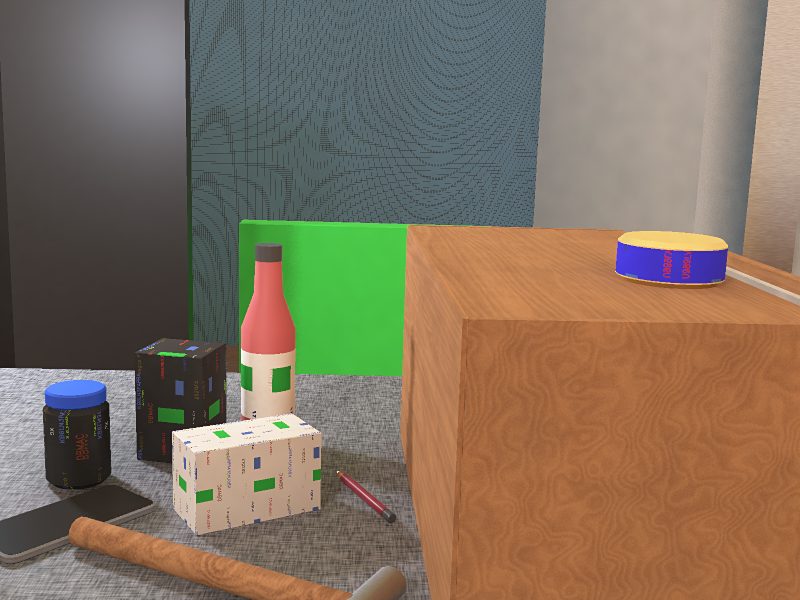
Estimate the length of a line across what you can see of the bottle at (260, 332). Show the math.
Physical size: about 5.7 cm
Edge pixels: (241, 332), (294, 332)
Size in pixels = 294 - 241 = 53 px
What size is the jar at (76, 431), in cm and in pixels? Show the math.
Physical size: about 10.7 cm
Edge pixels: (75, 380), (78, 488)
Size in pixels = sqrt((78 - 75)^2 + (488 - 380)^2) = 108 px
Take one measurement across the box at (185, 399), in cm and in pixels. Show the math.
Physical size: about 9.8 cm
Edge pixels: (135, 401), (226, 399)
Size in pixels = sqrt((226 - 135)^2 + (401 - 399)^2) = 91 px
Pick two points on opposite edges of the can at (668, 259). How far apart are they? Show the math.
Physical size: about 8.1 cm
Edge pixels: (617, 255), (725, 264)
Size in pixels = sqrt((725 - 617)^2 + (264 - 255)^2) = 108 px
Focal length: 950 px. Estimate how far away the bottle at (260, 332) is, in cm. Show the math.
Distance from the camera = focal length * physical size / size in pixels = 950 * 5.7 / 53 = 102.2 cm
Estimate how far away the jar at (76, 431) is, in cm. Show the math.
Distance from the camera = focal length * physical size / size in pixels = 950 * 10.7 / 108 = 94.1 cm
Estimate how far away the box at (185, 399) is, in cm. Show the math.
Distance from the camera = focal length * physical size / size in pixels = 950 * 9.8 / 91 = 102.3 cm
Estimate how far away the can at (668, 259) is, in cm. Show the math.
Distance from the camera = focal length * physical size / size in pixels = 950 * 8.1 / 108 = 71.2 cm
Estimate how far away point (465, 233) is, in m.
1.023
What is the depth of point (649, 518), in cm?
62.7
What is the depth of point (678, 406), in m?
0.612
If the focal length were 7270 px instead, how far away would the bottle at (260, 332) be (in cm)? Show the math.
Distance from the camera = focal length * physical size / size in pixels = 7270 * 5.7 / 53 = 781.9 cm
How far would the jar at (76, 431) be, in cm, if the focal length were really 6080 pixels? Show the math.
Distance from the camera = focal length * physical size / size in pixels = 6080 * 10.7 / 108 = 602.4 cm
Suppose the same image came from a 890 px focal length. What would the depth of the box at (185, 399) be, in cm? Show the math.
Distance from the camera = focal length * physical size / size in pixels = 890 * 9.8 / 91 = 95.8 cm
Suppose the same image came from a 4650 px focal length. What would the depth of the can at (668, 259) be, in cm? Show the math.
Distance from the camera = focal length * physical size / size in pixels = 4650 * 8.1 / 108 = 348.8 cm
